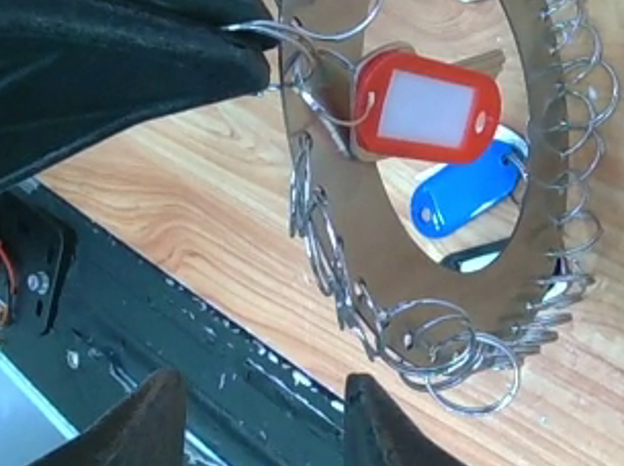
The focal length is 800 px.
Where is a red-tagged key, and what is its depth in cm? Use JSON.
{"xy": [428, 109], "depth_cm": 17.0}
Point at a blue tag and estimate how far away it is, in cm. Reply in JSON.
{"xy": [455, 193], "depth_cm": 28.6}
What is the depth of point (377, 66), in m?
0.161
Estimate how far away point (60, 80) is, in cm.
14.5
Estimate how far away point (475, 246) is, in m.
0.282
